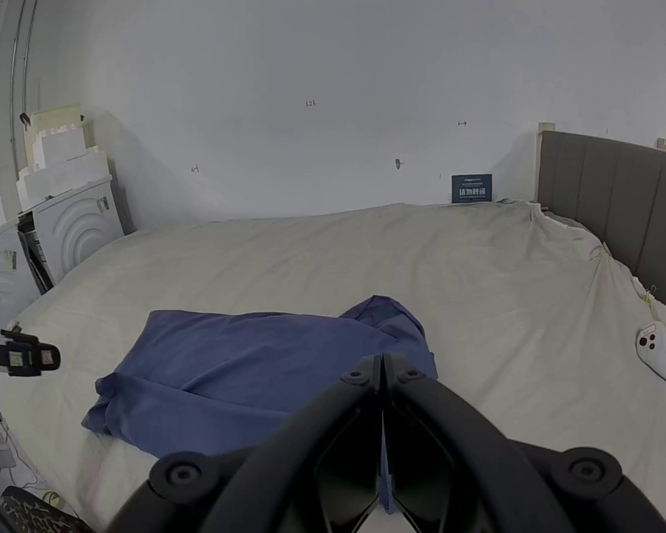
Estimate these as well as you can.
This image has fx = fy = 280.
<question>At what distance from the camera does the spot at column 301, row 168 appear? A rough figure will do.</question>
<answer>46 inches</answer>
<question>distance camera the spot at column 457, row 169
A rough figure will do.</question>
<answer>41 inches</answer>
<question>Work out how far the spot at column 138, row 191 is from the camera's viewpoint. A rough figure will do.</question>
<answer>56 inches</answer>
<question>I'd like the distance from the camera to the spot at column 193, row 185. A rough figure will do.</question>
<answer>52 inches</answer>
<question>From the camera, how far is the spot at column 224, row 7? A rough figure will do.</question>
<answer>34 inches</answer>
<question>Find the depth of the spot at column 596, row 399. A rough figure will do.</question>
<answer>10 inches</answer>
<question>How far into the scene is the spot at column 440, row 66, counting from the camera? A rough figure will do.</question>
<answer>34 inches</answer>
